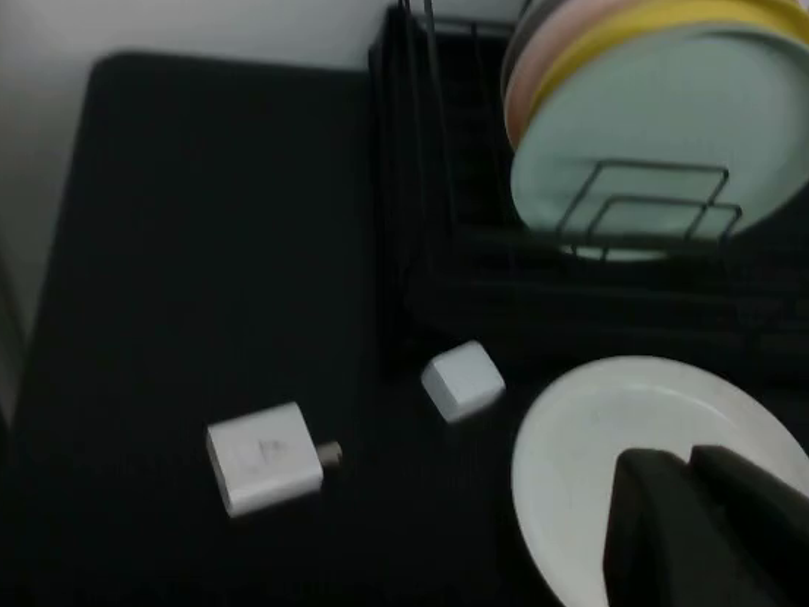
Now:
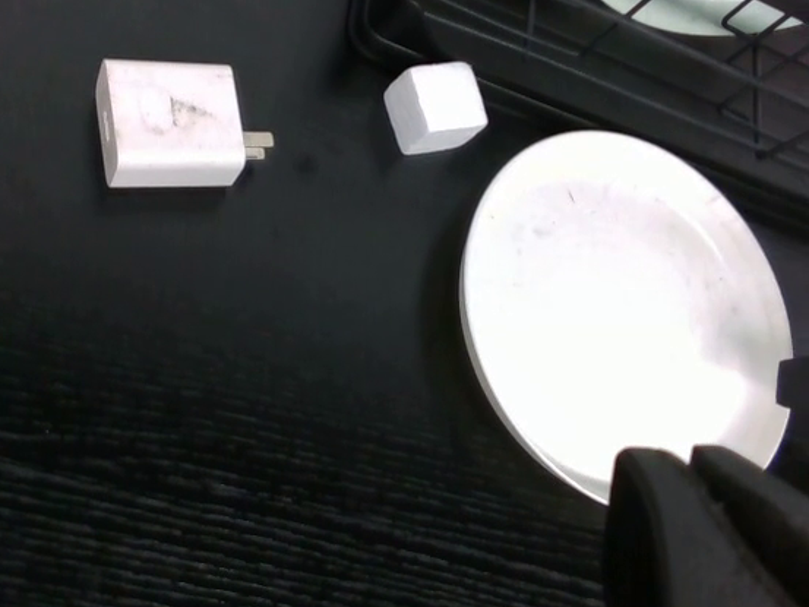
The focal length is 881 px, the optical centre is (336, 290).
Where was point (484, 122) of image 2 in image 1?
[501, 382]
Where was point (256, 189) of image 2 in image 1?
[338, 485]
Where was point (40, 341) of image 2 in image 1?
out of view
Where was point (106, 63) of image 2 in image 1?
[208, 429]
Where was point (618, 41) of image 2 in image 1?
[598, 282]
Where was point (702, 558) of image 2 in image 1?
on the gripper
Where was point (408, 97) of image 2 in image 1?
[436, 381]
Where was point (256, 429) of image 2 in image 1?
out of view
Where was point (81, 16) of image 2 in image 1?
[187, 393]
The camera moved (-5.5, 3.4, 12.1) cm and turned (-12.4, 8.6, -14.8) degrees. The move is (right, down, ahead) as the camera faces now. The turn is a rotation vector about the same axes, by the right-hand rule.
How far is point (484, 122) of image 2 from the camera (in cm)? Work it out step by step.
Same point in image 1: (501, 382)
Lens distortion: small
Corrected for the turn = (501, 382) rotated by (12.4, -8.6, 14.8) degrees = (364, 214)
Shift in x = 364 - 484 = -120 px
Pixels from centre = 364 - 336 = 28 px
Depth = (focal length · move right - pixels from centre · move ahead) / shift = (881 · (-5.5) - 28 · 12.1) / (-120) = (-4845.5 - 338.8) / (-120) = -5184.3 / (-120) = 43.2 cm
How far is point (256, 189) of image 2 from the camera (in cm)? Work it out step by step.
Same point in image 1: (338, 485)
Lens distortion: small
Corrected for the turn = (338, 485) rotated by (12.4, -8.6, 14.8) degrees = (182, 271)
Shift in y = 271 - 189 = 82 px
Pixels from centre = 271 - 290 = -19 px
Depth = (focal length · move down - pixels from centre · move ahead) / shift = (881 · 3.4 - (-19) · 12.1) / 82 = (2995.4 - (-229.9)) / 82 = 3225.3 / 82 = 39.3 cm
